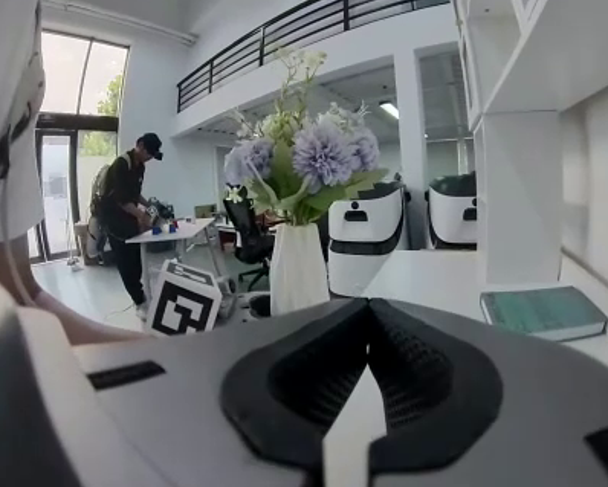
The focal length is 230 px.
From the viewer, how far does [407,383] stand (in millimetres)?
82

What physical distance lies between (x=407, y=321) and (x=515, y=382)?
4.6cm

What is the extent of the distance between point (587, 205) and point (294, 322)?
64.6cm

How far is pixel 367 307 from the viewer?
102 mm

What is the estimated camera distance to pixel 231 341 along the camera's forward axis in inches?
3.19

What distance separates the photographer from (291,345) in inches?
3.07

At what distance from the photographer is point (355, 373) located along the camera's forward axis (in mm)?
108

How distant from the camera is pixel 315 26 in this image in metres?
1.78

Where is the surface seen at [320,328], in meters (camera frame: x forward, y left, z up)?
(0.087, -0.005, -0.032)

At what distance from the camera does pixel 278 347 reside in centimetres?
7.8

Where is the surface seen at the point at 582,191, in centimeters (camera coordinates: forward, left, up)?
(27.1, -62.2, 8.0)

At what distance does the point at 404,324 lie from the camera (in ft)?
0.28

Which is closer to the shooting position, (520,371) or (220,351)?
(520,371)

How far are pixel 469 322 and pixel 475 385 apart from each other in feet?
0.10

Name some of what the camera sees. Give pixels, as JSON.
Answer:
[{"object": "teal book", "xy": [544, 312]}]
